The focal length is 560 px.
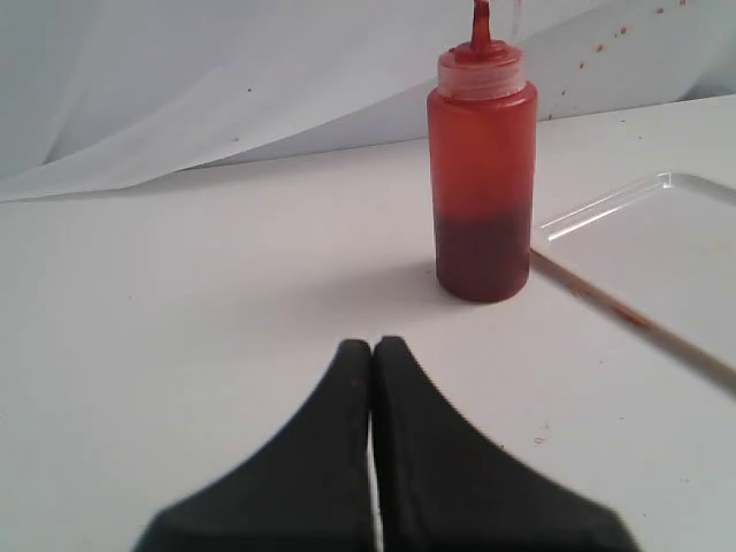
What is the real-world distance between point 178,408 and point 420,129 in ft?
1.451

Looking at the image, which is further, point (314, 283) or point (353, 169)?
point (353, 169)

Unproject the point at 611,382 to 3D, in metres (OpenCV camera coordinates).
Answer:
(0.146, 0.078, 0.339)

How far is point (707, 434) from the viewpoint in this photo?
303 mm

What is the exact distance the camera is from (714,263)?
0.423 m

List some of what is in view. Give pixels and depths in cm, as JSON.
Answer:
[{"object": "bottle", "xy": [482, 185], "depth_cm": 36.4}]

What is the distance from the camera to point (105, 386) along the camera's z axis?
385 mm

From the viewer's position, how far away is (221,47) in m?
0.564

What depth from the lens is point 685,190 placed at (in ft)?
1.699

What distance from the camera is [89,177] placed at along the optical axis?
63.8cm

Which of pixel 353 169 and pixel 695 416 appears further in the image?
pixel 353 169

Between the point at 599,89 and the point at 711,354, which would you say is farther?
the point at 599,89

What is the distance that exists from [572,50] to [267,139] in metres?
0.356

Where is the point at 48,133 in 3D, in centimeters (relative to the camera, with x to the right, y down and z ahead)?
(-33.3, -12.2, 60.0)

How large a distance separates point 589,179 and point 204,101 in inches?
15.75

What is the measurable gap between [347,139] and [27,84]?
13.15 inches

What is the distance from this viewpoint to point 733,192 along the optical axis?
502 millimetres

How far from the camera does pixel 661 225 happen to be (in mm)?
474
